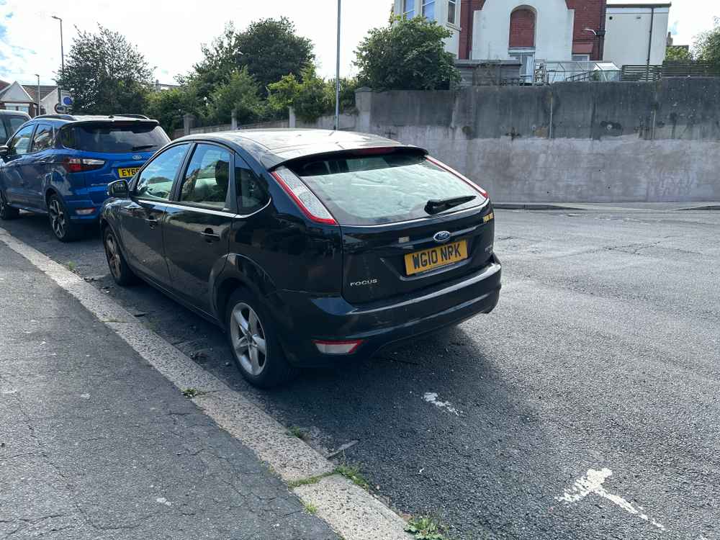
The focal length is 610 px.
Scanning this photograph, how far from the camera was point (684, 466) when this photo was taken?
10.2 ft

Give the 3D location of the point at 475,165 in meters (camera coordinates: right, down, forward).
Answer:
(3.78, -3.40, 20.08)

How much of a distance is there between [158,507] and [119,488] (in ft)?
0.90

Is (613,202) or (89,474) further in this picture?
(613,202)

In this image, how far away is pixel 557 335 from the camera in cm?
496

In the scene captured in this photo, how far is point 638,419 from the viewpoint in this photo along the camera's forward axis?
11.8 feet

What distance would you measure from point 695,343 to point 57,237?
27.9 feet

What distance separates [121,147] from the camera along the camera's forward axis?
877 cm

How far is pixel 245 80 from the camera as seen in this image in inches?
1125

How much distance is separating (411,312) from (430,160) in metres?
1.39

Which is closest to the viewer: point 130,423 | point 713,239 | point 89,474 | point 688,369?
point 89,474

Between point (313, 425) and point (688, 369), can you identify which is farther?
point (688, 369)

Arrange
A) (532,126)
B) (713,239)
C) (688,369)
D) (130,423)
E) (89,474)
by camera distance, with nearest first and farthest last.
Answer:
1. (89,474)
2. (130,423)
3. (688,369)
4. (713,239)
5. (532,126)

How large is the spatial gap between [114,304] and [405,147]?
3.32 metres

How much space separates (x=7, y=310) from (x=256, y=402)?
124 inches

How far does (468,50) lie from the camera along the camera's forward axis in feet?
91.2

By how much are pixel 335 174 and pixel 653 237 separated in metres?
8.01

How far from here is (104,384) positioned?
4.11 meters

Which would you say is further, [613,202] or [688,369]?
[613,202]

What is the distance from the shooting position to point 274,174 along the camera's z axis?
385 centimetres

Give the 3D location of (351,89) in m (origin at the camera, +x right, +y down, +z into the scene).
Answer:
(-0.30, -6.09, 20.72)

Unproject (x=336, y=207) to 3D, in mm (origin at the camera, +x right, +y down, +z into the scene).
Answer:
(-139, -374, 3643)

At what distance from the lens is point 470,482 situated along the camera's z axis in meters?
2.99
